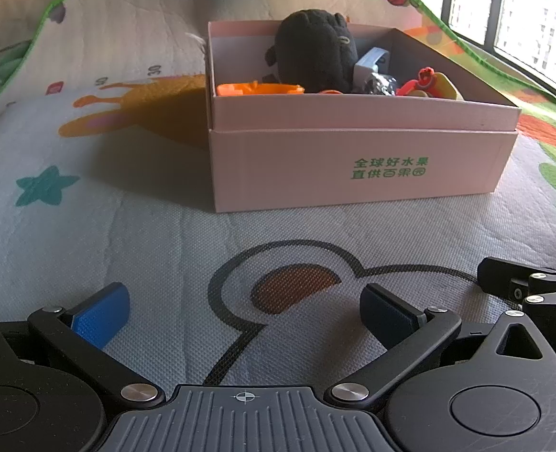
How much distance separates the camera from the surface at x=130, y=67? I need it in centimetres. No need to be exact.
about 55 cm
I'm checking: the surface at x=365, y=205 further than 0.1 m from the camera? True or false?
true
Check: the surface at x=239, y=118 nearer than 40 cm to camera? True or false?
true
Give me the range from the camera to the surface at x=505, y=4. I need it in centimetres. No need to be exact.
about 192 cm
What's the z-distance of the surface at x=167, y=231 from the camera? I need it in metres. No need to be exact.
about 0.18 m
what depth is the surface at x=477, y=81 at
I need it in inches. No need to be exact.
about 8 in
